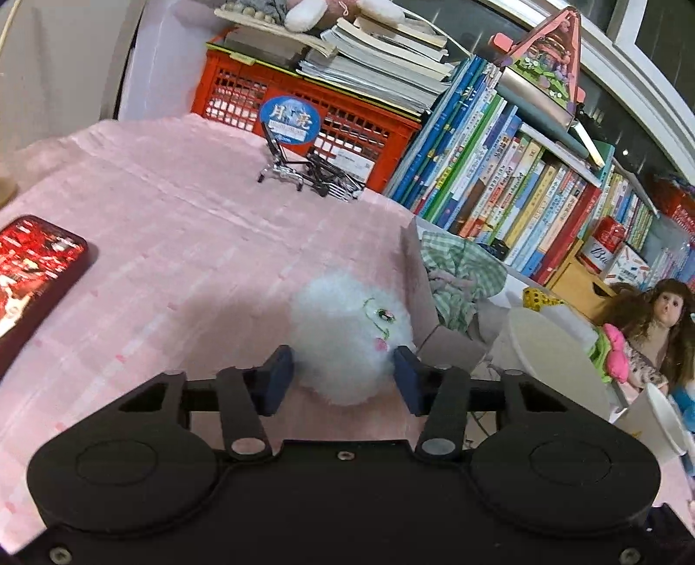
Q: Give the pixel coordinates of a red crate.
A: <303, 112>
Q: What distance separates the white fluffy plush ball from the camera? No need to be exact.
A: Maybe 5 inches.
